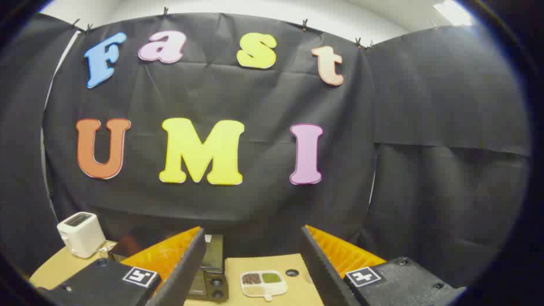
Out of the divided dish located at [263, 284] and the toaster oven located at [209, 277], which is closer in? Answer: The toaster oven
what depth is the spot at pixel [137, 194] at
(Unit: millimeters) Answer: 651 mm
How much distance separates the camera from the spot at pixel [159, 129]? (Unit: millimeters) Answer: 701 mm
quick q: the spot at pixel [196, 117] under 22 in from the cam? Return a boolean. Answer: False
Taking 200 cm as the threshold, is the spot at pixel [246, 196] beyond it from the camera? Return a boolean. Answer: False
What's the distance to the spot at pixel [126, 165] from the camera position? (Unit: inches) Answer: 25.3 in
